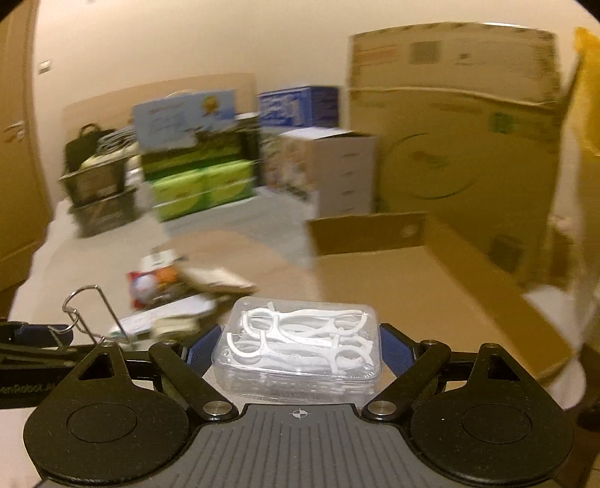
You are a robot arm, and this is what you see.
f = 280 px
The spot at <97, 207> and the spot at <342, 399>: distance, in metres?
0.707
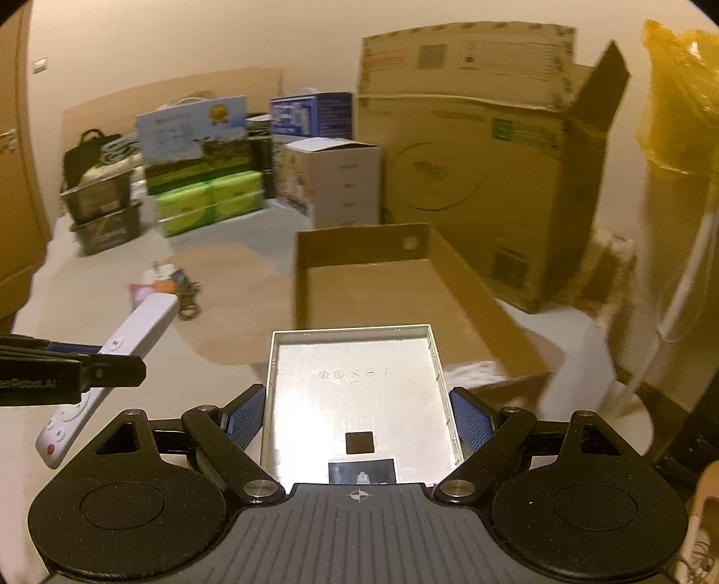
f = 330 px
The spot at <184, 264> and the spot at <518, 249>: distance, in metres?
0.550
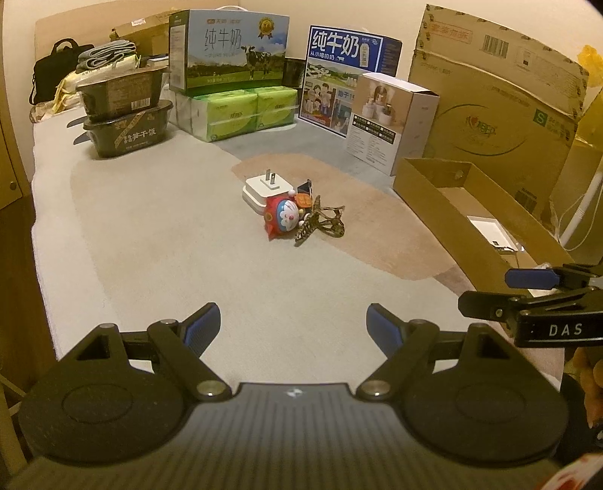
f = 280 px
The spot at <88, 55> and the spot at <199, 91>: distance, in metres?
0.769
